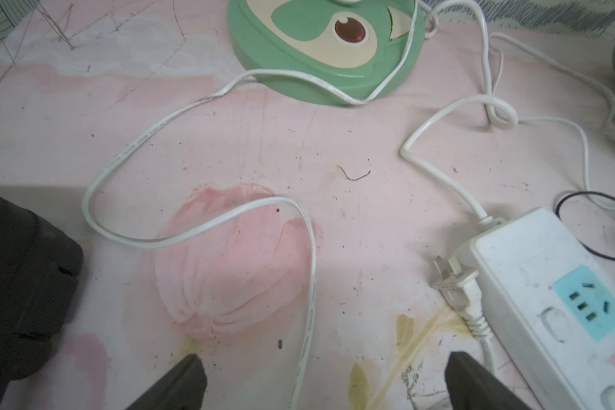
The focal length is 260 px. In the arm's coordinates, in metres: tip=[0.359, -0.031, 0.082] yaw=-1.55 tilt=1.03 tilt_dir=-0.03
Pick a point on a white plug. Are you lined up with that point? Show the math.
White plug: at (456, 285)
Where the gripper would land if lowered vertically: (319, 377)
Offset right in the picture: about 0.089 m
Offset up in the picture: about 0.049 m
Picture right, in the arm's axes = (cos(yaw), sin(yaw)) = (cos(-1.55), sin(-1.55)) = (0.021, -1.000)
Picture up, in the arm's axes = (-sin(yaw), cos(yaw)) = (1.000, 0.021)
Move = offset right * picture right + offset up * picture up = 0.089 * (0.021, -1.000) + 0.049 * (1.000, 0.021) = (0.051, -0.088) m
New position = tip + move = (0.359, -0.031) + (0.051, -0.088) = (0.410, -0.119) m
Distance to move = sqrt(0.051^2 + (-0.088)^2) = 0.102 m
Lined up (within 0.02 m)? 0.102 >= 0.02, so no
